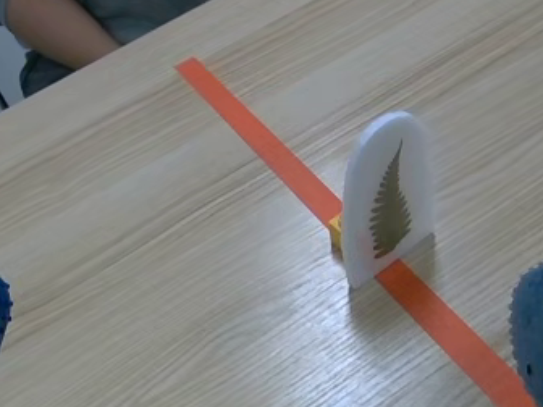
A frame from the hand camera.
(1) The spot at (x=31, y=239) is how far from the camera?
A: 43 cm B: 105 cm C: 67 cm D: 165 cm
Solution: A
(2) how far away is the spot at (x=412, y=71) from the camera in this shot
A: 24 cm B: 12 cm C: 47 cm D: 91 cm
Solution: C
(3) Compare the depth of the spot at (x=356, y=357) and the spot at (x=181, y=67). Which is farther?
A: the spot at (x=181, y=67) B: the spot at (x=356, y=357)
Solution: A
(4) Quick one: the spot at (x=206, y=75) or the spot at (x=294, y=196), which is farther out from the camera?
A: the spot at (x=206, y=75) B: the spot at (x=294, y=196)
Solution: A
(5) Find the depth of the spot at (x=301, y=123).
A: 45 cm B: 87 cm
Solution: A
